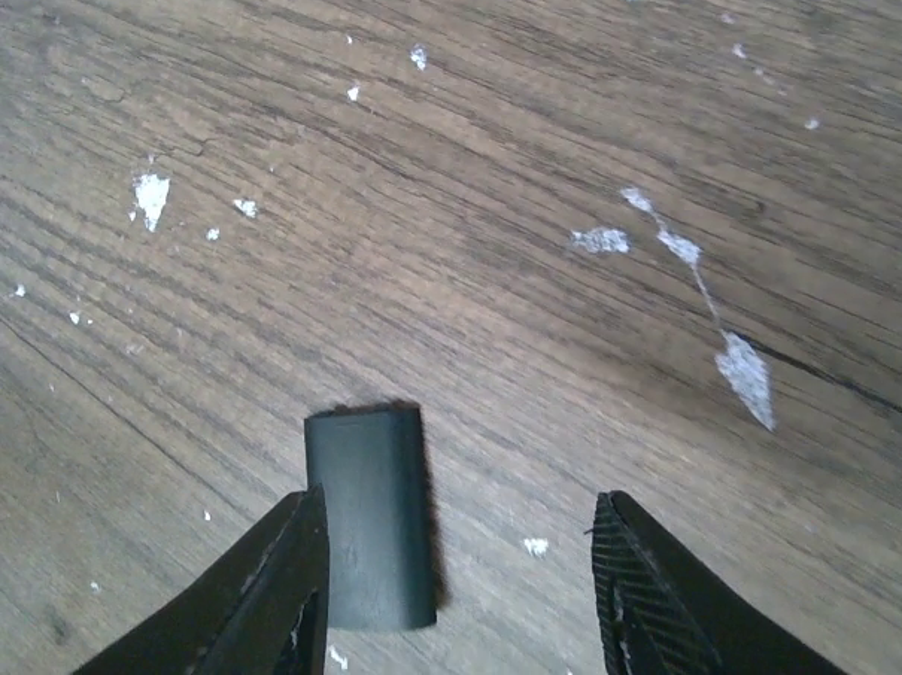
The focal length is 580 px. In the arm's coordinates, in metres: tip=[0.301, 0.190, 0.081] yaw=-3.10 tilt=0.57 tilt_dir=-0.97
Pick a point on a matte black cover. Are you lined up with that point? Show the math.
Matte black cover: pixel (363, 455)
Where the gripper would land: (562, 453)
Offset right in the image ≈ -0.058 m
Offset up in the image ≈ -0.003 m
Image right, in the arm's axes = (cos(yaw), sin(yaw)) = (cos(-3.10), sin(-3.10)) = (-0.999, -0.042)
Image up, in the arm's axes = (-sin(yaw), cos(yaw)) = (0.042, -0.999)
Move = offset right × image right + offset up × image up = -0.058 × (-0.999, -0.042) + (-0.003) × (0.042, -0.999) = (0.058, 0.005) m
Goal = tip + move = (0.301, 0.190) + (0.058, 0.005) = (0.359, 0.195) m
Distance to move = √(0.058² + 0.005²) = 0.058 m
Lined up (within 0.02 m)? 0.058 ≥ 0.02, so no
